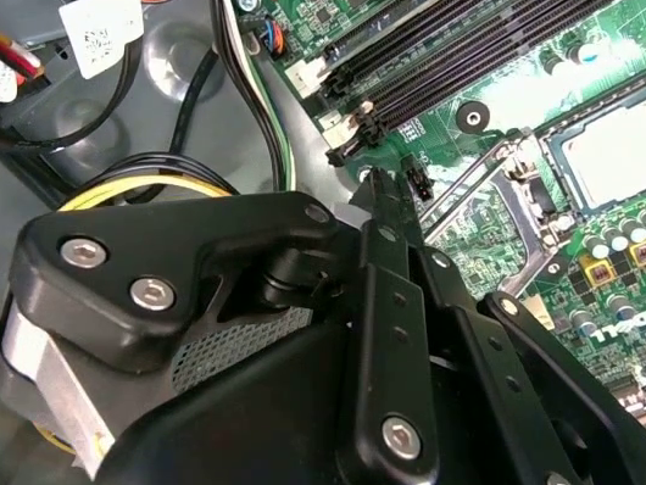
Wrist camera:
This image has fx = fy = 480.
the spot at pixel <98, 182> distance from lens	133 millimetres
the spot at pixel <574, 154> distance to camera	165 millimetres
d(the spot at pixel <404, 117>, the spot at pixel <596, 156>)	69 millimetres
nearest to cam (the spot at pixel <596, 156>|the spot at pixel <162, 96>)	the spot at pixel <596, 156>
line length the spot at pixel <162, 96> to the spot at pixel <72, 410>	143 millimetres
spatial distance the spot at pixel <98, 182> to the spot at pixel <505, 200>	138 millimetres
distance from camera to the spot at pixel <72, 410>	72 millimetres
